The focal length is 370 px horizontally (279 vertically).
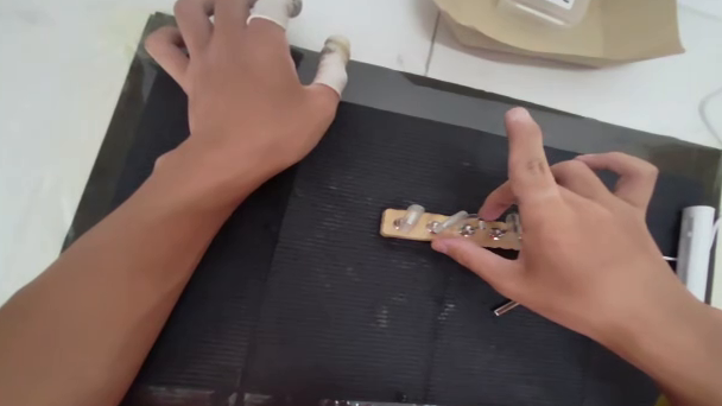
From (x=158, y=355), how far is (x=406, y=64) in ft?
0.98

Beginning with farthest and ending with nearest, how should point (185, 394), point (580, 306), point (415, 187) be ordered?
point (415, 187) > point (185, 394) > point (580, 306)

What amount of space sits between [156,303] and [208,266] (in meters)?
0.04

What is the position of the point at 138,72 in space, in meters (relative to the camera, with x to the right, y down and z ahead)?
(-0.134, -0.100, 0.259)

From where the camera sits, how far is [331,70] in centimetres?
24.7

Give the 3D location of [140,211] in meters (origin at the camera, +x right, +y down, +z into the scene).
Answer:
(-0.103, 0.007, 0.182)

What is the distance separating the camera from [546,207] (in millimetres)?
174

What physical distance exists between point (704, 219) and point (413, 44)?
0.28 meters

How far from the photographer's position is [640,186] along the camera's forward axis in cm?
18.6

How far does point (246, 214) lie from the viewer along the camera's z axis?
228mm

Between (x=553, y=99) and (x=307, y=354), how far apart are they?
0.30 meters

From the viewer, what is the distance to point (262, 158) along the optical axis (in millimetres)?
206

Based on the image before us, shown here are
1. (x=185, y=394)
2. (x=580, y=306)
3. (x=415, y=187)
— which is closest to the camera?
(x=580, y=306)

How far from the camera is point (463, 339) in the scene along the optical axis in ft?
0.74

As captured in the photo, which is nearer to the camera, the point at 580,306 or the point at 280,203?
the point at 580,306

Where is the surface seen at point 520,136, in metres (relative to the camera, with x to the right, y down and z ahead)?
(0.078, -0.041, 0.188)

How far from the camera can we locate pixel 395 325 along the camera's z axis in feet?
0.73

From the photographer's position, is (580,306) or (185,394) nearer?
(580,306)

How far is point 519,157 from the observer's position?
18.6 cm

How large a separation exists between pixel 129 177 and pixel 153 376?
5.98 inches

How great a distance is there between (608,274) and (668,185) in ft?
0.66

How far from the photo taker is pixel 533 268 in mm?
178
